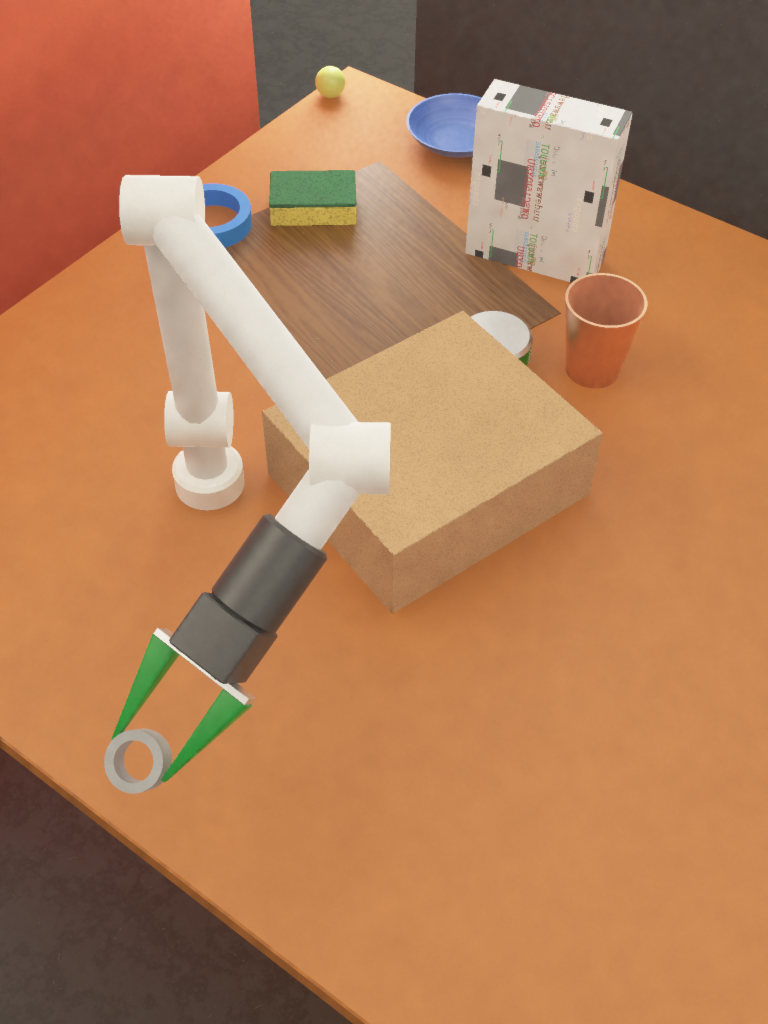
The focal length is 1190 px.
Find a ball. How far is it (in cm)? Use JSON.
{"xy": [330, 82], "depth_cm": 167.3}
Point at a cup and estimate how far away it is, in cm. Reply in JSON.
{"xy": [596, 343], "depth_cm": 128.1}
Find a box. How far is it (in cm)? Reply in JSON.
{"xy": [544, 180], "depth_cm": 136.4}
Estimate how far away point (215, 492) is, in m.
1.206
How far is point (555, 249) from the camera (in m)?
1.429
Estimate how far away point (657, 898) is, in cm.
97.8
